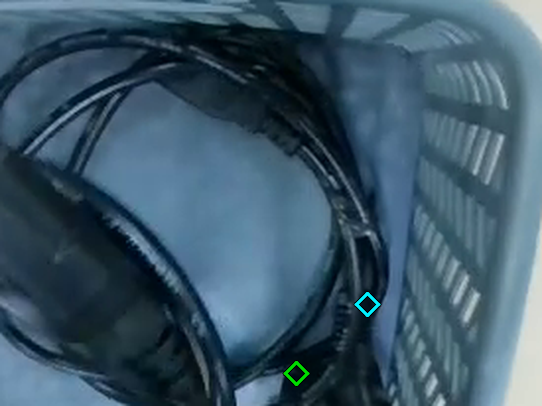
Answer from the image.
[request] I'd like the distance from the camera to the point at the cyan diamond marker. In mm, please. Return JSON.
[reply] {"answer_mm": 269}
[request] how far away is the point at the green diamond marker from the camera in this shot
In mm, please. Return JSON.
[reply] {"answer_mm": 278}
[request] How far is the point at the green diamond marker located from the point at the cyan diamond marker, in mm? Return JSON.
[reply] {"answer_mm": 40}
